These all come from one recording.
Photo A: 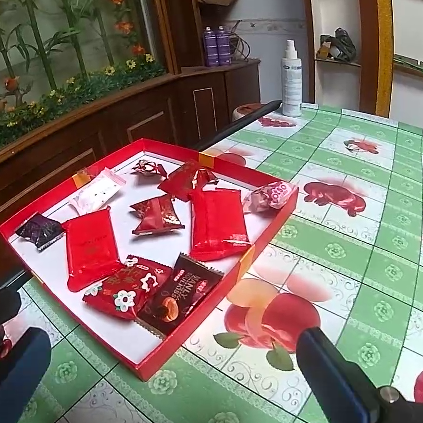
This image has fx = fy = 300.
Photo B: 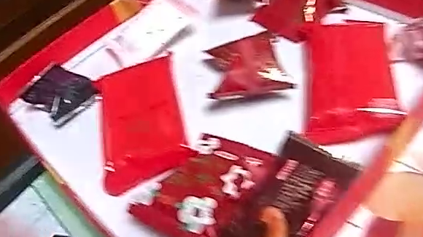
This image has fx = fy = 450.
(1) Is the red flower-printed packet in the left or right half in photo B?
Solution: right
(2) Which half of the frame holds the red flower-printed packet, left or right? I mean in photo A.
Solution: left
